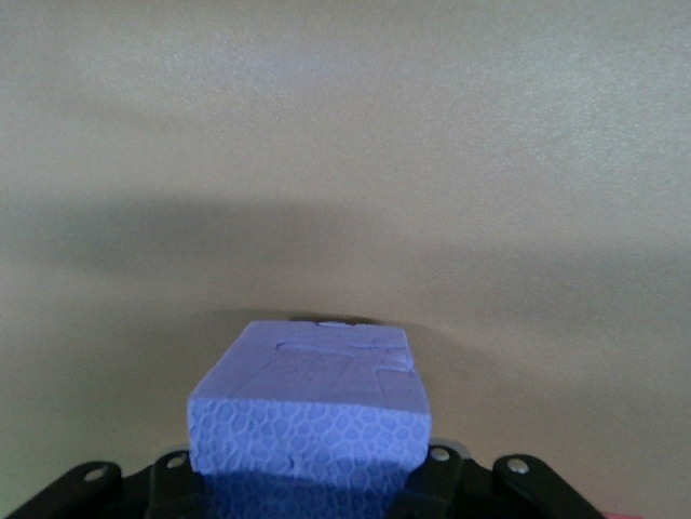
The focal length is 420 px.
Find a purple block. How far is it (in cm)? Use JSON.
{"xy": [308, 402], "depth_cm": 10.4}
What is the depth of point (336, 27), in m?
0.16
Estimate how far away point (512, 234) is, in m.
0.17
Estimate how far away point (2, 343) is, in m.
0.21
